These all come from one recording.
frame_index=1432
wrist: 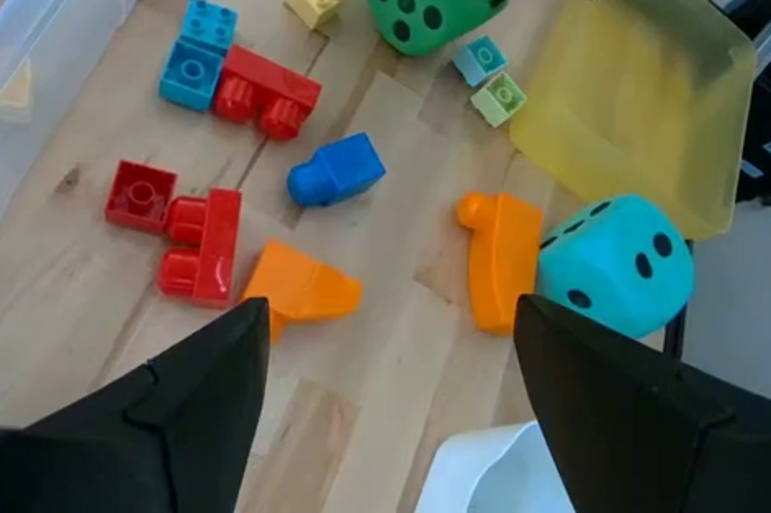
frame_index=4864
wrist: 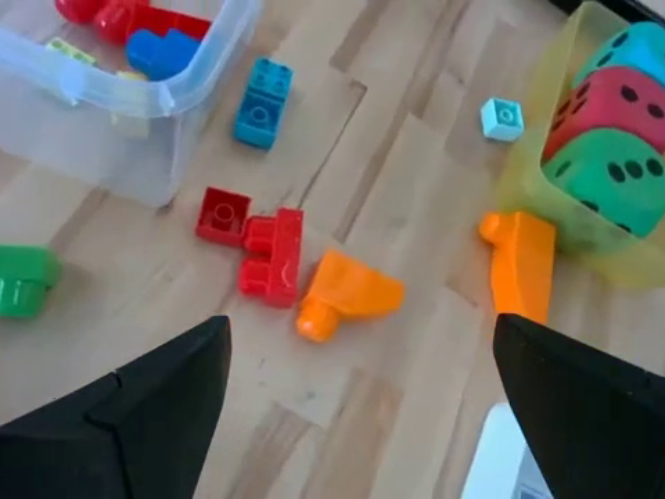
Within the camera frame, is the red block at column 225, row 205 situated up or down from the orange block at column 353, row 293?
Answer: up
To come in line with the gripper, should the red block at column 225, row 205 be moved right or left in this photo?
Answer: right
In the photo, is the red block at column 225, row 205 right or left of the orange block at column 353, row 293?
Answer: left
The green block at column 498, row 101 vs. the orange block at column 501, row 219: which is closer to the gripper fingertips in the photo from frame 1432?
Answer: the orange block
